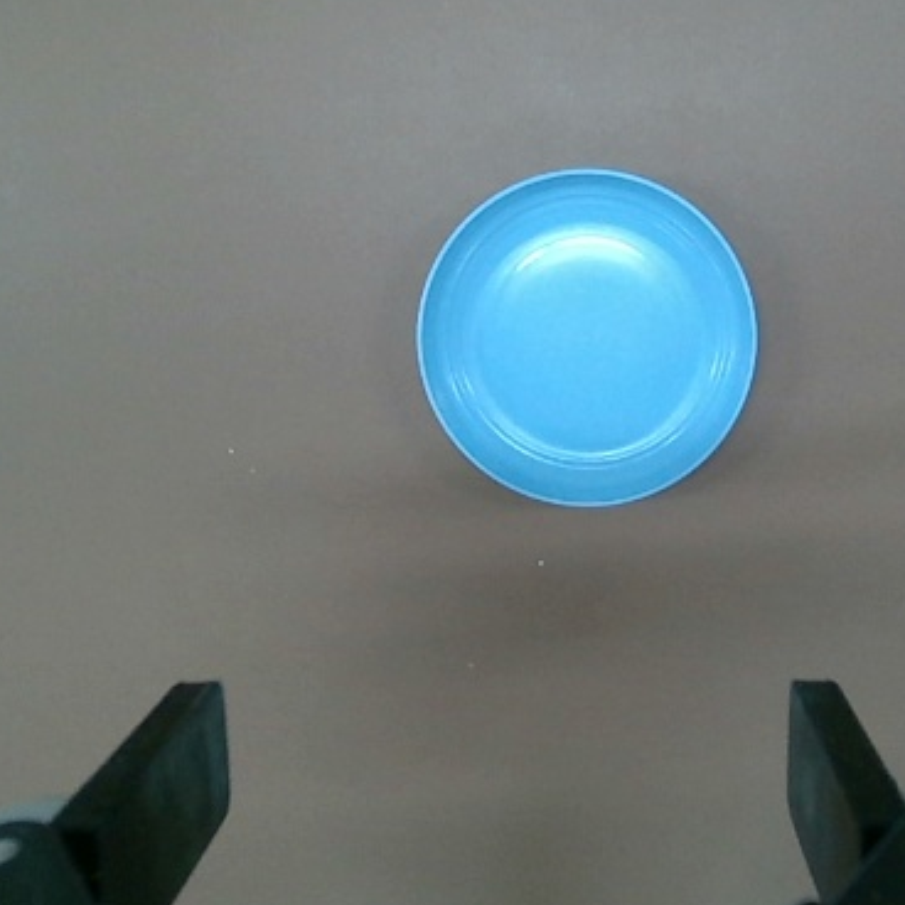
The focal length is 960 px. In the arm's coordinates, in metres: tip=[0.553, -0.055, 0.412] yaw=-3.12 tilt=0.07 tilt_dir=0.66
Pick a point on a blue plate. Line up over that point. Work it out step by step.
Blue plate: at (588, 338)
Going straight down, the gripper lands at: (591, 358)
Offset right in the picture ≈ -0.001 m
Offset up in the picture ≈ 0.012 m
Picture right, in the arm's axes = (cos(yaw), sin(yaw)) = (cos(-3.12), sin(-3.12)) = (-1.000, -0.022)
Picture up, in the arm's axes = (-sin(yaw), cos(yaw)) = (0.022, -1.000)
Move = offset right * picture right + offset up * picture up = -0.001 * (-1.000, -0.022) + 0.012 * (0.022, -1.000) = (0.001, -0.012) m
Goal = tip + move = (0.553, -0.055) + (0.001, -0.012) = (0.554, -0.067) m
Distance to move = sqrt(0.001^2 + (-0.012)^2) = 0.012 m
Lined up already (within 0.02 m)? 0.012 < 0.02, so yes
